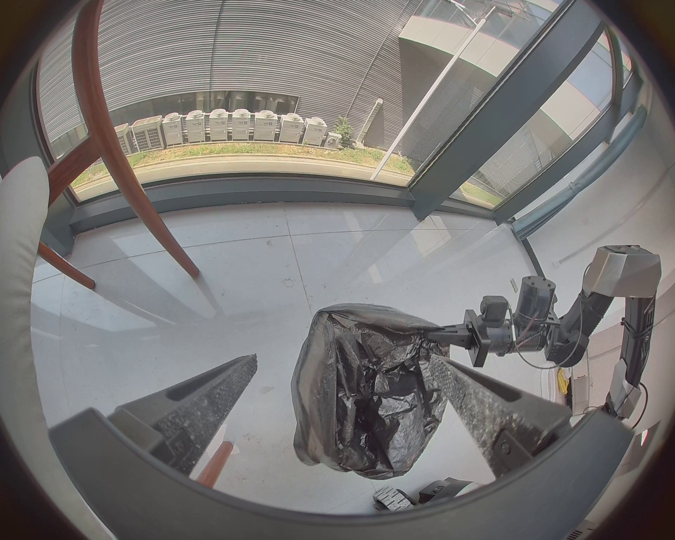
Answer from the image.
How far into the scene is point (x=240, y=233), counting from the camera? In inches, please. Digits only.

19.5

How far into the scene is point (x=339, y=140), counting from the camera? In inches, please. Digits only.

21.1

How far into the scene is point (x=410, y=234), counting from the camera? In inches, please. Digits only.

31.3

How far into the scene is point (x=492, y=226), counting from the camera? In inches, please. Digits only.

57.4

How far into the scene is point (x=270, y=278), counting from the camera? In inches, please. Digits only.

18.8

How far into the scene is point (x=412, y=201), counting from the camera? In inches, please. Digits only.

33.7

